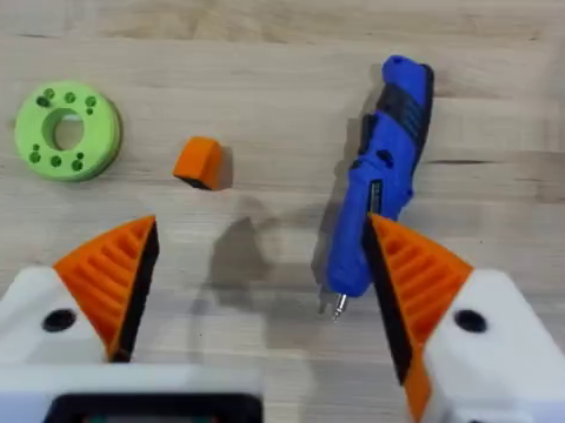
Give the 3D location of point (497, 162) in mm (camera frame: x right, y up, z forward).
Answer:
(189, 43, 393)

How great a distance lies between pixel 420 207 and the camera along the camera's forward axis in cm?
39.0

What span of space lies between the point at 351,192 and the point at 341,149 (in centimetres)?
5.3

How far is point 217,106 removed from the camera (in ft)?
1.276

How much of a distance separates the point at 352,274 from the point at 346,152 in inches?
4.47

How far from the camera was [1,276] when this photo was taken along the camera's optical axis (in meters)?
0.377

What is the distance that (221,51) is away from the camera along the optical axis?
392mm

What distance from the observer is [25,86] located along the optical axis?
385 mm

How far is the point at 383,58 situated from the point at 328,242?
0.574 ft

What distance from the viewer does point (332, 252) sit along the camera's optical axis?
0.354m

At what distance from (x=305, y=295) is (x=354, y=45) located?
231mm

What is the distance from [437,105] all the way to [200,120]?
21.4 centimetres

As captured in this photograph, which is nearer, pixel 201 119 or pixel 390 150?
pixel 390 150

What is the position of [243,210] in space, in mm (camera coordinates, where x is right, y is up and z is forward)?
(-36, 1, 385)

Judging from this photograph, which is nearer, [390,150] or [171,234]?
[390,150]

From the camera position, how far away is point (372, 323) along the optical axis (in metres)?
0.383

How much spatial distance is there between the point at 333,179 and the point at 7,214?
0.299 metres

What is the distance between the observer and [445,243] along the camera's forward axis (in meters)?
0.389

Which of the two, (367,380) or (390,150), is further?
(367,380)

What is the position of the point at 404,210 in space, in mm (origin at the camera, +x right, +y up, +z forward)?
(107, 1, 389)

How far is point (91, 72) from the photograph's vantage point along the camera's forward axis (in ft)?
1.271
